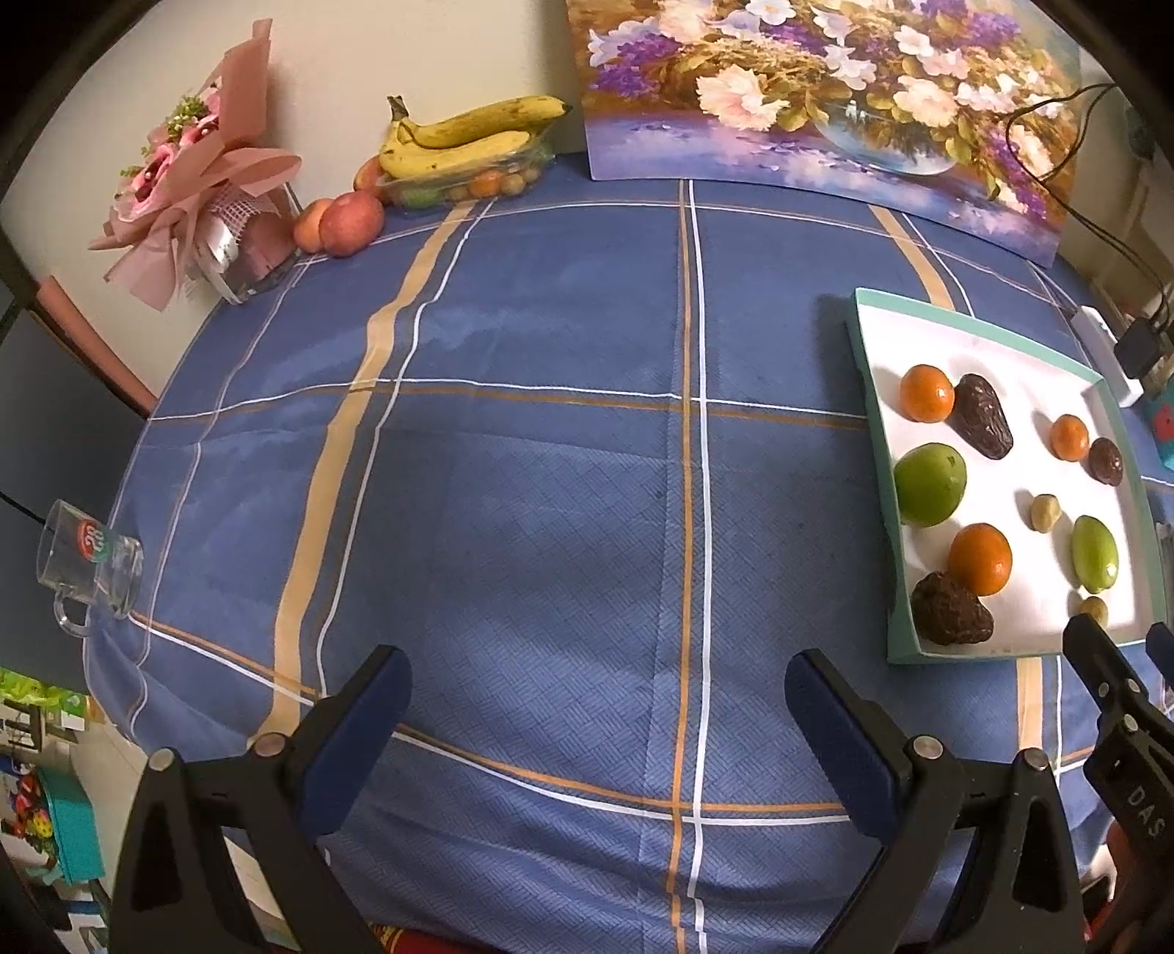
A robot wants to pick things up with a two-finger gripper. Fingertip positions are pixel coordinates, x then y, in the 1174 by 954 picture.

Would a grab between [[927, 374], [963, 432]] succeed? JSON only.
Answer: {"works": false, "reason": "slips"}

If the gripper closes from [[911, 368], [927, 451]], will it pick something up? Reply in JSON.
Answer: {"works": true}

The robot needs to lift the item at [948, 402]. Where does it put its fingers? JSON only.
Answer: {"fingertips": [[897, 374], [903, 426]]}

